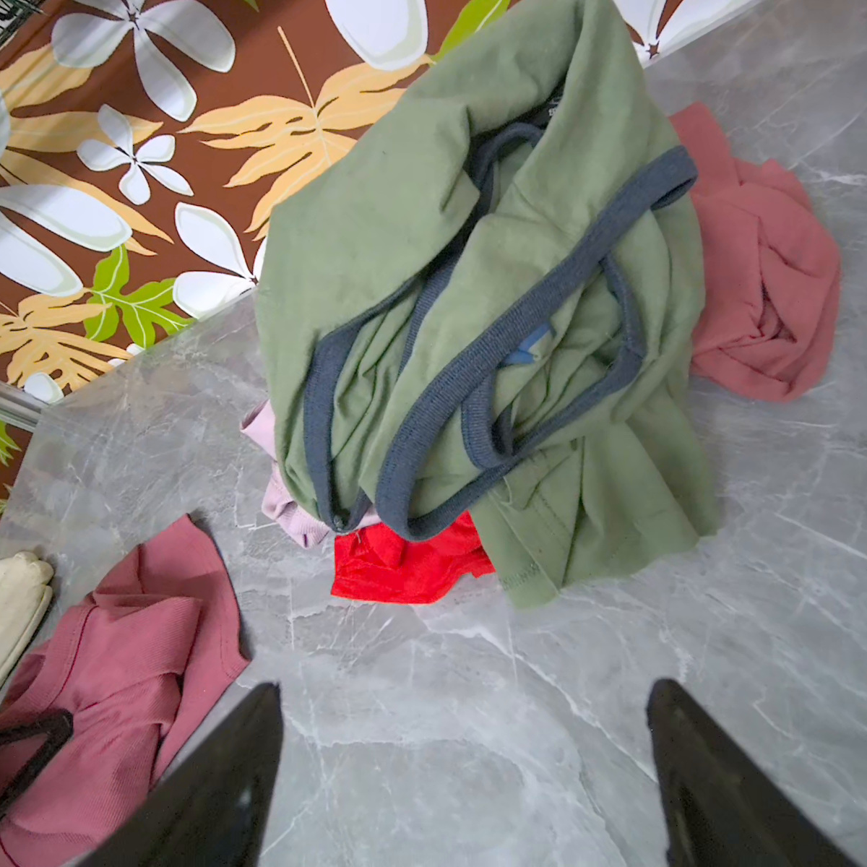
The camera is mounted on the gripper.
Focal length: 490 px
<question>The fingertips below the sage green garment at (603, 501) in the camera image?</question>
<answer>Yes.</answer>
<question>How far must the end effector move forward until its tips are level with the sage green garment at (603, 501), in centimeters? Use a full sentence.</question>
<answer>Counting only the direction the gripper points, the sage green garment at (603, 501) is ahead of the jaw tips by 14.8cm.</answer>
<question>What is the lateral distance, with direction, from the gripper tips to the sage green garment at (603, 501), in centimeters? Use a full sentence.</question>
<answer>The lateral move that lines the hand up with the sage green garment at (603, 501) is 7.7cm right.</answer>
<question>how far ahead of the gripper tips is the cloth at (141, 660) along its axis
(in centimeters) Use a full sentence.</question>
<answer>Along the gripper's pointing direction, the cloth at (141, 660) lies ahead of the fingertips by 20.0cm.</answer>
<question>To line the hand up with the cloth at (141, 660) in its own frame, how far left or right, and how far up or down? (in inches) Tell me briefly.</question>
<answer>You'd move 9.5in left and 9.0in down.</answer>
